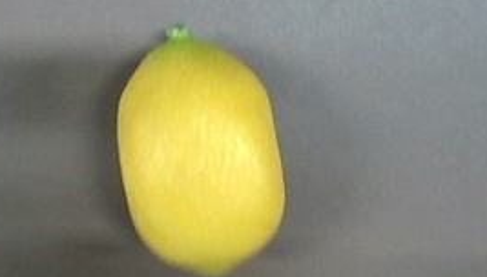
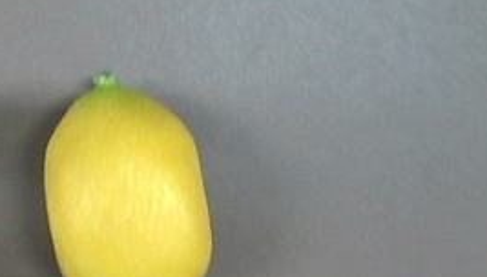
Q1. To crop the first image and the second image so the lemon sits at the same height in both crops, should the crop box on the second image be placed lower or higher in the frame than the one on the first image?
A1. Lower

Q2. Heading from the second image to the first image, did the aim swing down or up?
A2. Down

